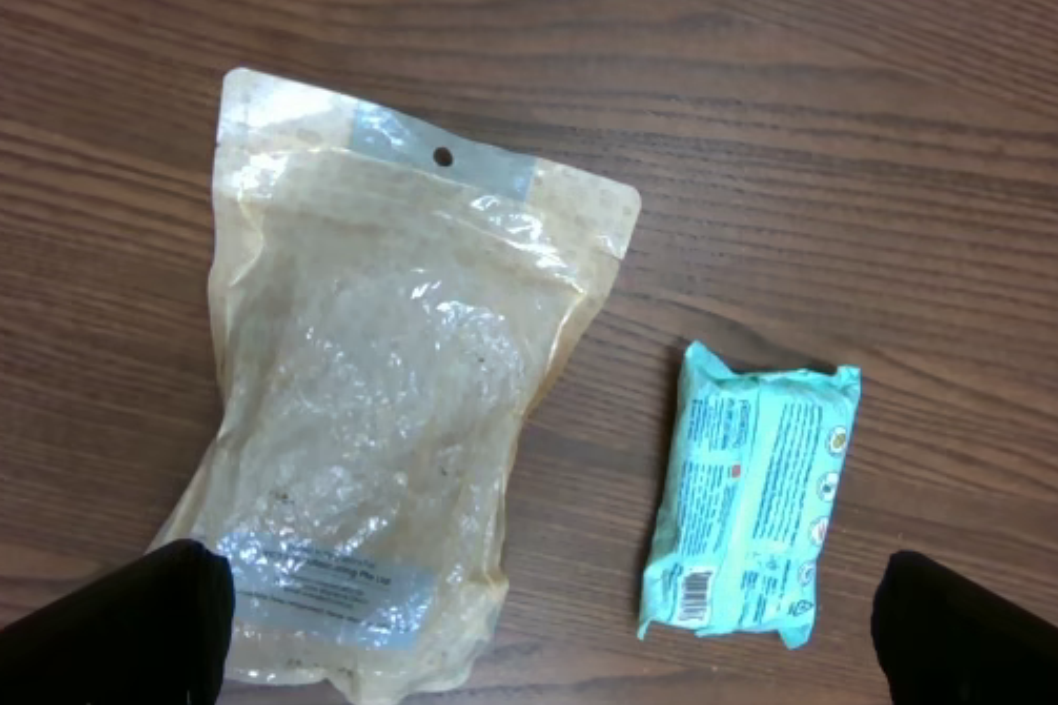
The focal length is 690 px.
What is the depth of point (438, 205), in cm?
25.5
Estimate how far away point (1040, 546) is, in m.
0.329
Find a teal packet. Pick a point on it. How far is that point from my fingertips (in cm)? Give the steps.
Where the fingertips would meet: at (537, 582), depth ≈ 9.5 cm
Teal packet: at (764, 421), depth ≈ 27.5 cm
Ahead = object depth - fingertip depth = 27.5 - 9.5 = 18.0 cm
Right of the fingertips ≈ 9.0 cm
Down from the fingertips ≈ -0.1 cm
Straight-line distance = sqrt(ahead^2 + right^2 + down^2) = sqrt(18.0^2 + 9.0^2 + (-0.1)^2) = 20.1 cm
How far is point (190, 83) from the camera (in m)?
0.263
